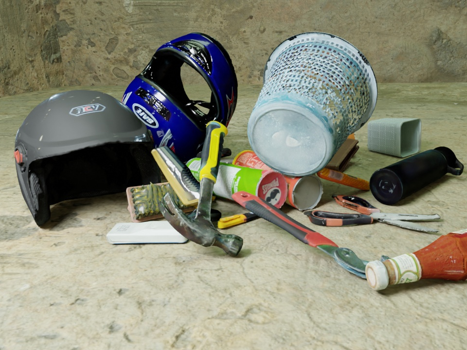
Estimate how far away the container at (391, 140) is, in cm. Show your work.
Edges: (367, 137), (421, 137)
Real size across the line of sight ≈ 13.8 cm
Apparent size = 421 − 367 = 54 px
Focal length ≈ 450 px
Distance = focal length × real size / apparent size = 450 × 13.8 / 54 = 115.0 cm
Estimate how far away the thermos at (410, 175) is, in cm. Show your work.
Edges: (372, 193), (455, 155)
Real size across the line of sight ≈ 18.0 cm
Apparent size = √((455 − 372)² + (193 − 155)²) = 91 px
Distance = focal length × real size / apparent size = 450 × 18.0 / 91 = 89.0 cm
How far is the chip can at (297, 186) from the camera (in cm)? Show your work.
Edges: (237, 153), (319, 200)
Real size across the line of sight ≈ 18.4 cm
Apparent size = √((319 − 237)² + (200 − 153)²) = 95 px
Distance = focal length × real size / apparent size = 450 × 18.4 / 95 = 87.2 cm
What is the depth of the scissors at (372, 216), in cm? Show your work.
Edges: (307, 211), (440, 218)
Real size across the line of sight ≈ 22.5 cm
Apparent size = √((440 − 307)² + (218 − 211)²) = 133 px
Distance = focal length × real size / apparent size = 450 × 22.5 / 133 = 76.1 cm
